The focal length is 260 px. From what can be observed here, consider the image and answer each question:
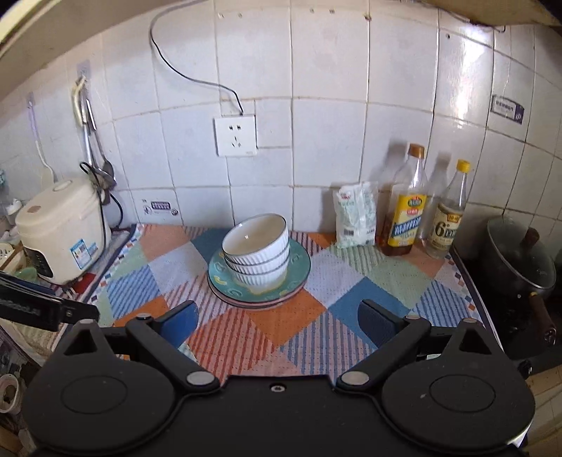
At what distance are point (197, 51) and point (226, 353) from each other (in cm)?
58.1

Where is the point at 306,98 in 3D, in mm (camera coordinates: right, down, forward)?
(53, -289, 459)

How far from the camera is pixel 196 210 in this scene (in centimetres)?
65.7

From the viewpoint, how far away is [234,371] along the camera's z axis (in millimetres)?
378

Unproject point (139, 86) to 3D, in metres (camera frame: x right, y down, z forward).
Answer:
(-0.322, -0.361, 0.452)

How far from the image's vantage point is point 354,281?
0.53 m

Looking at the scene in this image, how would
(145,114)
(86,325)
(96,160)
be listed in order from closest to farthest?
1. (86,325)
2. (145,114)
3. (96,160)

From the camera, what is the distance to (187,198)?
638mm

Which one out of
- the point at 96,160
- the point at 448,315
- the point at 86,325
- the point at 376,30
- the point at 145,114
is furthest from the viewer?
the point at 96,160

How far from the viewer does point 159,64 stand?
1.378 ft

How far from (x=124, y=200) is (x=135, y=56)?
411mm

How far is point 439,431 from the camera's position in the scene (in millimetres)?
34

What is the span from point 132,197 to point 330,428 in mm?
761

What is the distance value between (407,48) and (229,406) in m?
0.58

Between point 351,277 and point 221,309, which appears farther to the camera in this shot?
point 351,277

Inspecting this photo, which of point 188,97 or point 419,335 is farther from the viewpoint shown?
point 188,97

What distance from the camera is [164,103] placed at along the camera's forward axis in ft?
1.58

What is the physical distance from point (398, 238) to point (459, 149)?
0.863 ft

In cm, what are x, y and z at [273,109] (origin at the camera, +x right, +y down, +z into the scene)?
(-1.4, -27.3, 48.0)

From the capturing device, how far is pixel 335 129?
492 millimetres

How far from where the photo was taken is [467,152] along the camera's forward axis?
46.5 cm

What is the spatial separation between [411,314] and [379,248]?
0.661 feet

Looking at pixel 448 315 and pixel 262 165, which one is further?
pixel 262 165
